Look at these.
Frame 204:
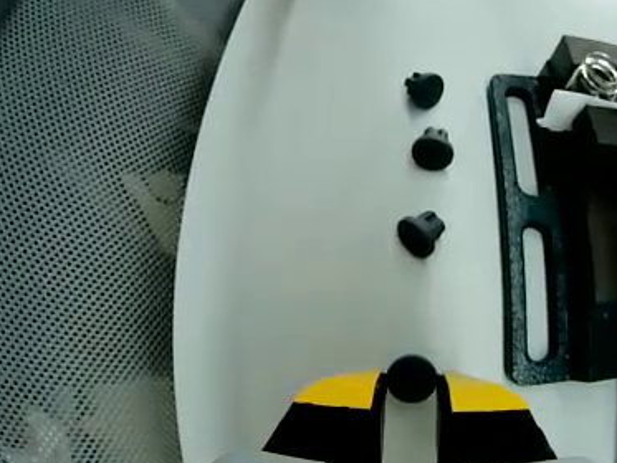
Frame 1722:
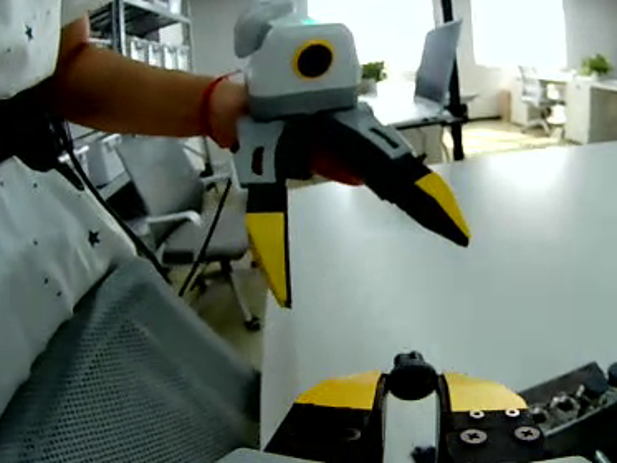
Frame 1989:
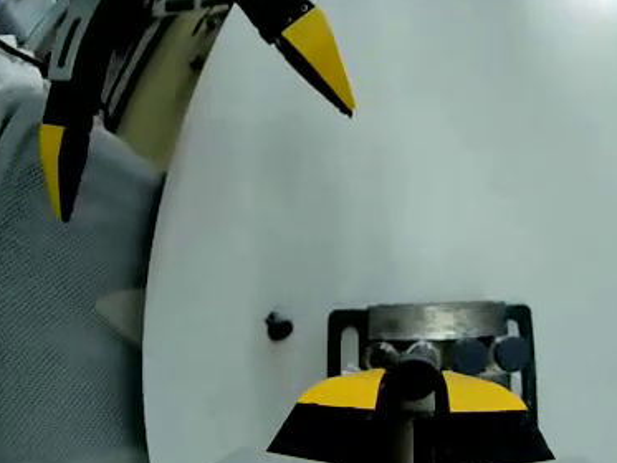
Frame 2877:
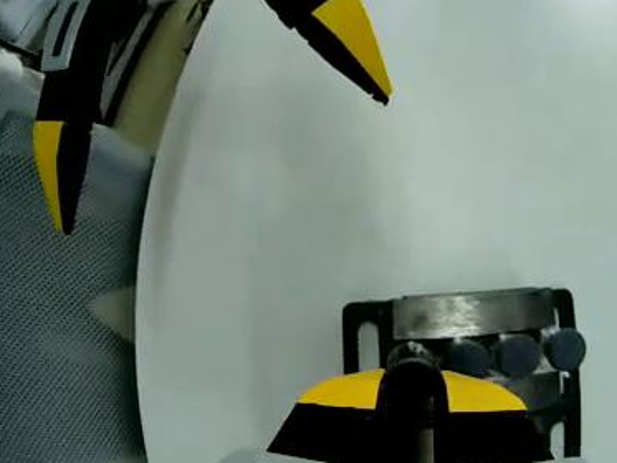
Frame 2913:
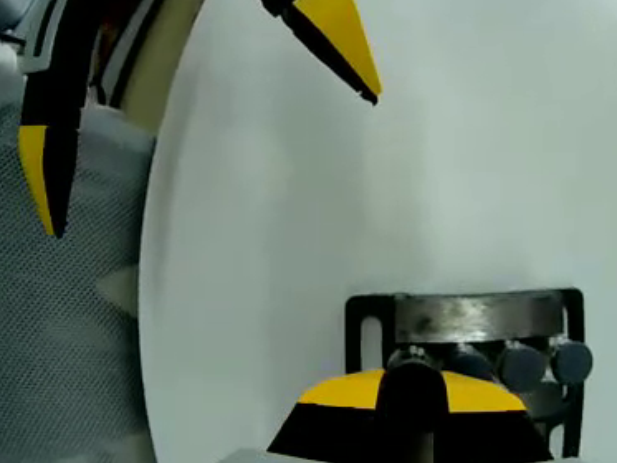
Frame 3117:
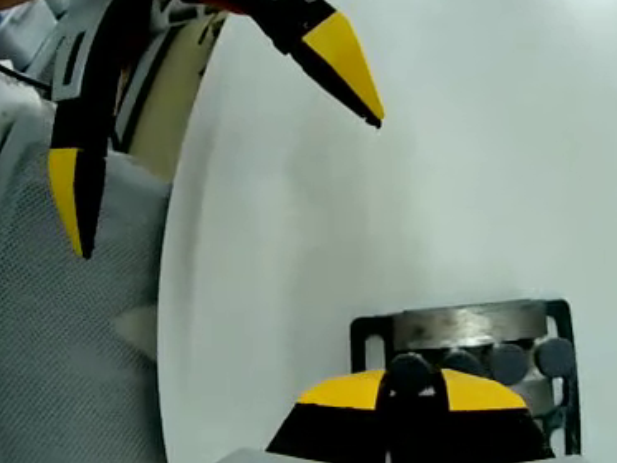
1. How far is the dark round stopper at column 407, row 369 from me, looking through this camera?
112 mm.
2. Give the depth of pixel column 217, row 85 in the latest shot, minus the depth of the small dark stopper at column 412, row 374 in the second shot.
222 mm.
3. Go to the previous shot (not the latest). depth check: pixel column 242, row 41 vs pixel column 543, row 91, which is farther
Pixel column 242, row 41.
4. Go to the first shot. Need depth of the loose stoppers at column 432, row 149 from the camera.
142 mm.
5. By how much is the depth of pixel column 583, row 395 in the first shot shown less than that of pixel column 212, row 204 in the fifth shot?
133 mm.
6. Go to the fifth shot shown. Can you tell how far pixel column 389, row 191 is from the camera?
205 mm.
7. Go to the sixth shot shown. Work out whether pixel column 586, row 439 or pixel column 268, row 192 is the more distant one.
Pixel column 268, row 192.
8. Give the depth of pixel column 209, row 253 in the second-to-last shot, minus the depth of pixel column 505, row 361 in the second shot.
-36 mm.
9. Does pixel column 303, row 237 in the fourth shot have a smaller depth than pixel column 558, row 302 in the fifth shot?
Nope.
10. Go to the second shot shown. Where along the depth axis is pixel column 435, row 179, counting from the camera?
216 mm.
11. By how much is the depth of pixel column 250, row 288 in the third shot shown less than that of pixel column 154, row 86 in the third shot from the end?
1135 mm.
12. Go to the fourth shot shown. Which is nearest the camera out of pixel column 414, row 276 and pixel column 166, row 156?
Pixel column 414, row 276.
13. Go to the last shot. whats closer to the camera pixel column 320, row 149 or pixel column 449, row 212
Pixel column 449, row 212.
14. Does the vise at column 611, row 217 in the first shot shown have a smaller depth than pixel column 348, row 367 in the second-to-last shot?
Yep.
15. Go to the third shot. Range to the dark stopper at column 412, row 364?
119 mm.
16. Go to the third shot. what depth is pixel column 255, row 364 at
238 mm.
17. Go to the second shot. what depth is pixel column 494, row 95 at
4217 mm.
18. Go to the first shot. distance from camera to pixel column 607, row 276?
97 mm.
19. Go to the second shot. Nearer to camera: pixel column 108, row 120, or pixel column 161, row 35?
Pixel column 108, row 120.
